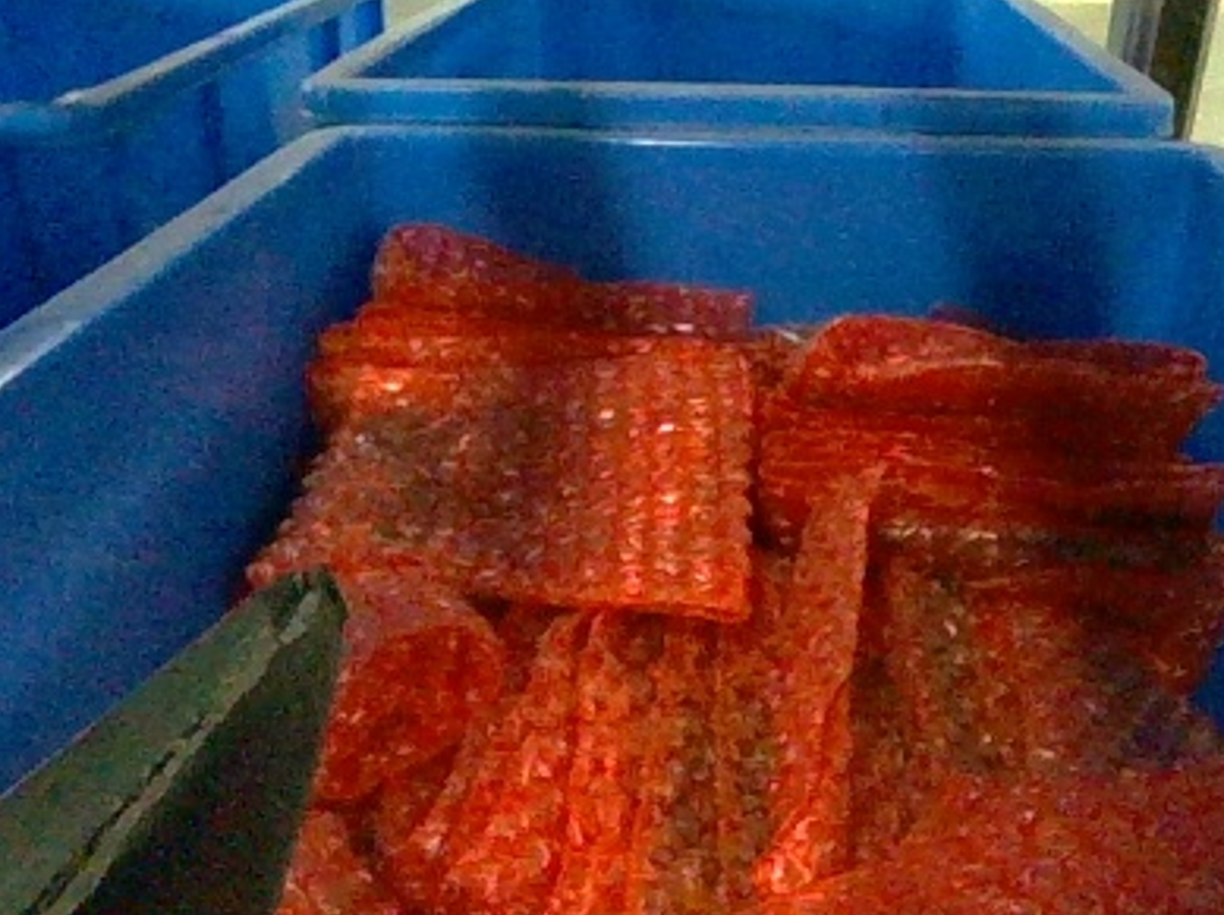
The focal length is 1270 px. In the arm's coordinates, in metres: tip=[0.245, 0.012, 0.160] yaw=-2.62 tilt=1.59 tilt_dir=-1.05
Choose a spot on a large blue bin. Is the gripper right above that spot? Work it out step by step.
Large blue bin: pixel (1, 551)
Spot straight below the gripper: below the picture
Gap right in the picture ≈ -0.166 m
Gap up in the picture ≈ 0.131 m
Picture right, in the arm's axes = (cos(yaw), sin(yaw)) = (cos(-2.62), sin(-2.62)) = (-0.867, -0.498)
Picture up, in the arm's axes = (-sin(yaw), cos(yaw)) = (0.498, -0.867)
Move = gap right × picture right + gap up × picture up = -0.166 × (-0.867, -0.498) + 0.131 × (0.498, -0.867) = (0.209, -0.031) m
Target = tip + move = (0.245, 0.012) + (0.209, -0.031) = (0.454, -0.019) m
Length of the move = √(0.209² + (-0.031)²) = 0.211 m
Lined up (within 0.02 m)? 0.211 ≥ 0.02, so no
